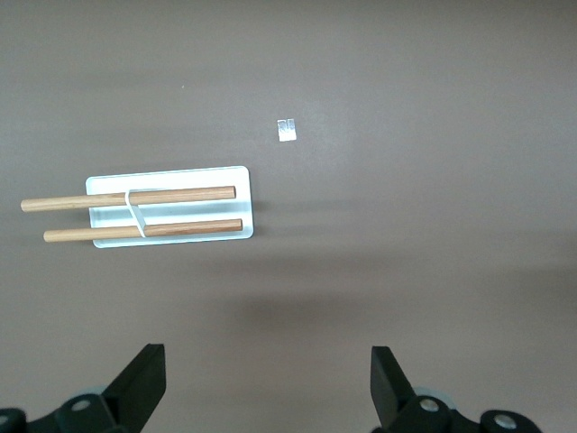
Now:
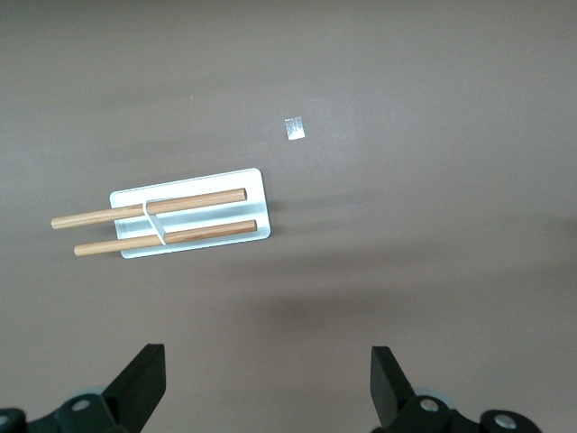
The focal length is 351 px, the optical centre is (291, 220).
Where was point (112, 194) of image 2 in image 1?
[88, 179]
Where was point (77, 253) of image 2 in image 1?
[46, 238]
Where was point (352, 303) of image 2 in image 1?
[328, 309]
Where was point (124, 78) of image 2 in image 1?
[113, 58]
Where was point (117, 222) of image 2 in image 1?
[92, 209]
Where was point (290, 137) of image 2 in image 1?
[281, 138]
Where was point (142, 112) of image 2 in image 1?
[129, 96]
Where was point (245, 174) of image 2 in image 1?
[232, 171]
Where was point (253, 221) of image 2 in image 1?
[239, 220]
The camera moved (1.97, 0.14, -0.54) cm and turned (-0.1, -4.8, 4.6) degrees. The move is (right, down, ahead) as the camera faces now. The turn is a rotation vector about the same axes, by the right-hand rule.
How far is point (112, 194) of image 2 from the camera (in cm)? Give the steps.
Same point in image 1: (88, 179)
Lens distortion: small
Without the rotation = (88, 179) rotated by (0.1, 4.8, -4.6) degrees = (123, 195)
Parallax in x = 123 - 112 = 11 px
Pixels from centre = 123 - 291 = -168 px
Depth = (focal length * move right - pixels from centre * move ahead) / parallax = (351 * 1.97 - (-168) * (-0.54)) / 11 = (691.47 - 90.72) / 11 = 600.75 / 11 = 54.6 cm
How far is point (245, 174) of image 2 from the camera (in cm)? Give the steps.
Same point in image 1: (232, 171)
Lens distortion: small
Without the rotation = (232, 171) rotated by (0.1, 4.8, -4.6) degrees = (258, 175)
Parallax in x = 258 - 245 = 13 px
Pixels from centre = 258 - 291 = -33 px
Depth = (focal length * move right - pixels from centre * move ahead) / parallax = (351 * 1.97 - (-33) * (-0.54)) / 13 = (691.47 - 17.82) / 13 = 673.65 / 13 = 51.8 cm
